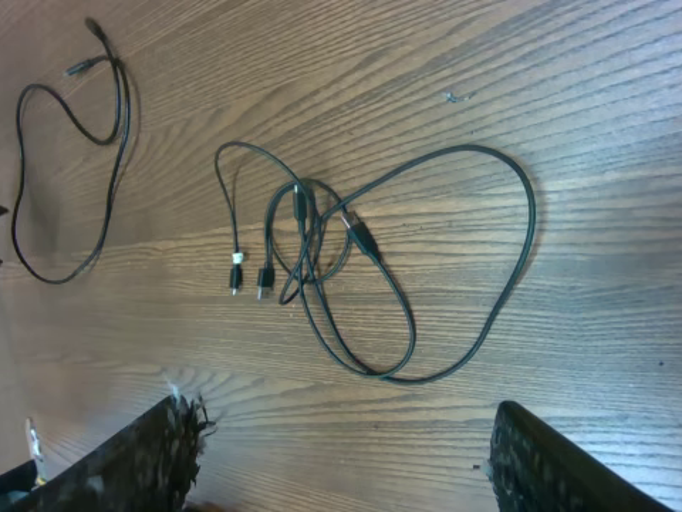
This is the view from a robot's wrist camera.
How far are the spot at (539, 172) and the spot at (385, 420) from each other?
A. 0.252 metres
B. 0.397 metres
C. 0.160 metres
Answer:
A. 0.252 metres
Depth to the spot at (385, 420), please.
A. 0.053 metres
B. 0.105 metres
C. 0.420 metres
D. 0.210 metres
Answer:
C. 0.420 metres
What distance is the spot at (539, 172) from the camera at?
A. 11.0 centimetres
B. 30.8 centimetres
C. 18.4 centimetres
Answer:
B. 30.8 centimetres
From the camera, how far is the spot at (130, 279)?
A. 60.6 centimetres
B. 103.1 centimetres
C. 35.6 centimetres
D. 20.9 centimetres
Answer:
A. 60.6 centimetres
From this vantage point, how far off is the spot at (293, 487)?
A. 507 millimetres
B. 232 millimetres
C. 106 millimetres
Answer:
A. 507 millimetres
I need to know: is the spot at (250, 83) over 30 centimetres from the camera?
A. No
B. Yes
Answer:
B. Yes
